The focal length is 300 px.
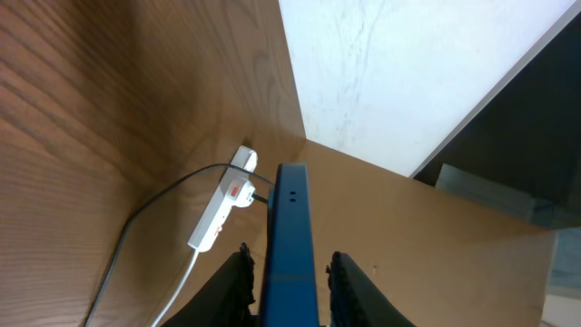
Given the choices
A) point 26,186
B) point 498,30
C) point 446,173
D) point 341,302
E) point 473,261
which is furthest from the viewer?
point 446,173

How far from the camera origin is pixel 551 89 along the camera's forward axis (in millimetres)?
445

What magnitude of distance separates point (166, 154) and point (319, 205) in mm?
618

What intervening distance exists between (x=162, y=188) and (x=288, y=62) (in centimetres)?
37.0

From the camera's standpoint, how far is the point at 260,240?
0.929 meters

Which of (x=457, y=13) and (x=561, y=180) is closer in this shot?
(x=457, y=13)

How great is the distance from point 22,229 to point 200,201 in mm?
271

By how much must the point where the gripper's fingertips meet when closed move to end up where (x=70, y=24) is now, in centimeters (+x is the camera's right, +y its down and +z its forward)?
(-16.1, -13.5, 11.7)

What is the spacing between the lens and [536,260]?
0.771 metres

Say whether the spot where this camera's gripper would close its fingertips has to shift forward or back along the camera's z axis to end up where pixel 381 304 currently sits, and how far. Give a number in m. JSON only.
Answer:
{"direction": "back", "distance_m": 0.033}

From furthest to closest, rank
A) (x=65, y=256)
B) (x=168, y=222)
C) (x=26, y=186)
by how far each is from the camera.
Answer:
(x=168, y=222) > (x=65, y=256) > (x=26, y=186)

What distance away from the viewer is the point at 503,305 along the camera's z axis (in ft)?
2.467

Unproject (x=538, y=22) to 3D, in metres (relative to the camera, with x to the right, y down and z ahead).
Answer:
(0.282, -0.162, 0.335)

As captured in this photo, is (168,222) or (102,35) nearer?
(102,35)

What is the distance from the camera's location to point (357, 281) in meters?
0.072

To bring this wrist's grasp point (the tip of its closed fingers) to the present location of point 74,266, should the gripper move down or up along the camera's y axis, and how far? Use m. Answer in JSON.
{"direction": "down", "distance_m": 0.074}

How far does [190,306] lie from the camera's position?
0.061 m

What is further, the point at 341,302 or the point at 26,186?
the point at 26,186

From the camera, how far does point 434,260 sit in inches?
32.08

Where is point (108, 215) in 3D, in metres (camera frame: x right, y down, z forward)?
(-0.203, 0.057, 0.322)

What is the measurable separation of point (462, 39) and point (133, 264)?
54.0 centimetres

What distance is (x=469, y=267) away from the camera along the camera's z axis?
0.793 metres

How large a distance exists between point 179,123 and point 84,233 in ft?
0.519

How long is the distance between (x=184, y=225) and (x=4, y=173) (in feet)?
0.959

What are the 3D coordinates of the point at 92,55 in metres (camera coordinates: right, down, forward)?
(-0.162, -0.087, 0.235)

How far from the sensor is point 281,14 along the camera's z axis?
50.5 centimetres

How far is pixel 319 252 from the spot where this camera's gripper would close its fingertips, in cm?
81.7
